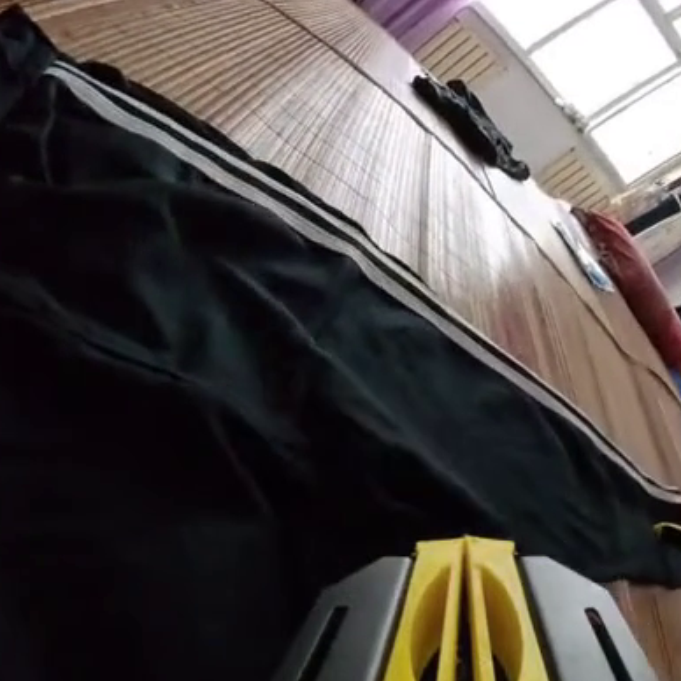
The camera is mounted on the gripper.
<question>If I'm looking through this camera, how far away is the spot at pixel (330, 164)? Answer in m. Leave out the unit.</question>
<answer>0.82</answer>
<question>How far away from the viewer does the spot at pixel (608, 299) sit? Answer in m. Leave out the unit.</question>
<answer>2.02</answer>
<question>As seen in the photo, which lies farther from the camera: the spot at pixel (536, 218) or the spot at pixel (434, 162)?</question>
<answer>spot at pixel (536, 218)</answer>
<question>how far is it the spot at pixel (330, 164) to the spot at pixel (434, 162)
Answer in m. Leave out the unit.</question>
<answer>0.54</answer>
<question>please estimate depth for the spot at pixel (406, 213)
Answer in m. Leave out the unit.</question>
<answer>0.91</answer>
